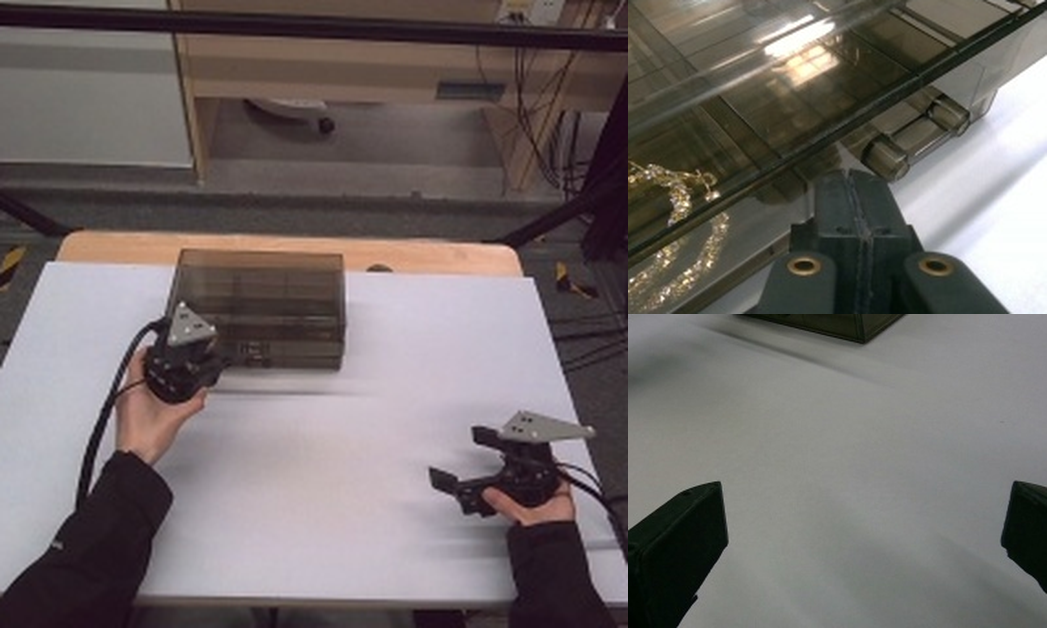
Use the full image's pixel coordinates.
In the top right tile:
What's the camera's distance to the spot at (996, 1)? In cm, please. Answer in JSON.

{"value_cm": 19.3}

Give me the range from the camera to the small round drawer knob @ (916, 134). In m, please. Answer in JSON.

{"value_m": 0.192}

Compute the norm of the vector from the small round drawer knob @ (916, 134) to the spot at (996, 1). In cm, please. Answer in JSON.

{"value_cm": 7.1}

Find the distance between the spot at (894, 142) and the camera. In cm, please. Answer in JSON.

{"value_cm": 18.5}

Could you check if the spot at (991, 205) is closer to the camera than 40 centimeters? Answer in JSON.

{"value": true}

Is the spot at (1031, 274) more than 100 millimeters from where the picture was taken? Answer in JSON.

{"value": true}

